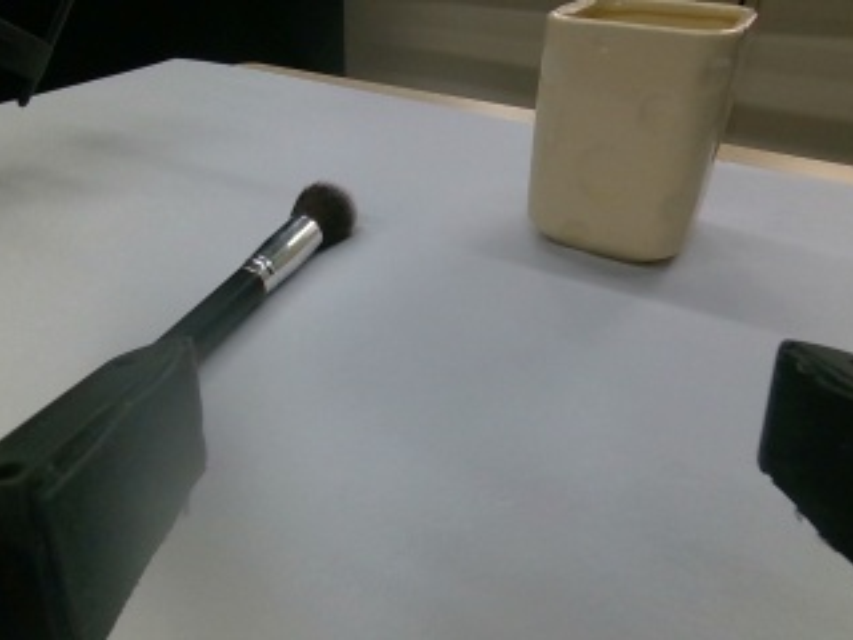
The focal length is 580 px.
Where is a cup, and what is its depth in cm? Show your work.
Location: (635, 126)
Opposite edges: (535, 112), (720, 138)
Size in the image = √((720 - 535)² + (138 - 112)²) = 187 px
Physical size ≈ 8.3 cm
Distance = focal length × physical size / size in the image = 580 × 8.3 / 187 = 25.7 cm
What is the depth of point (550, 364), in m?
0.23
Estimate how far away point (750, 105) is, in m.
1.34
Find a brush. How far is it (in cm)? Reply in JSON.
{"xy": [265, 268], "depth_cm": 26.5}
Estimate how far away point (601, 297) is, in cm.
26.9
